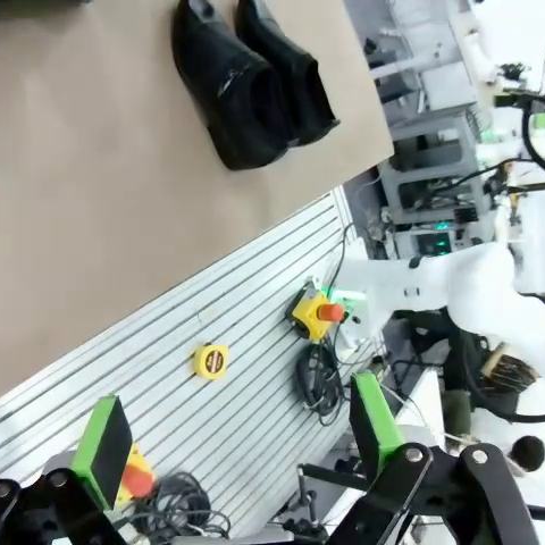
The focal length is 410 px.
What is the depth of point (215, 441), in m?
0.716
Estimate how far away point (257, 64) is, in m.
0.462
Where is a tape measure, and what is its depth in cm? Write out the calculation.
Position in the image: (211, 357)
Endpoints: (208, 378), (212, 344)
Span in the image = √((212 − 208)² + (378 − 344)²) = 34 px
Actual span ≈ 5.7 cm
Depth = focal length × actual span ÷ span in the image = 410 × 5.7 ÷ 34 = 68.7 cm
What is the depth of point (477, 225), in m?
2.461
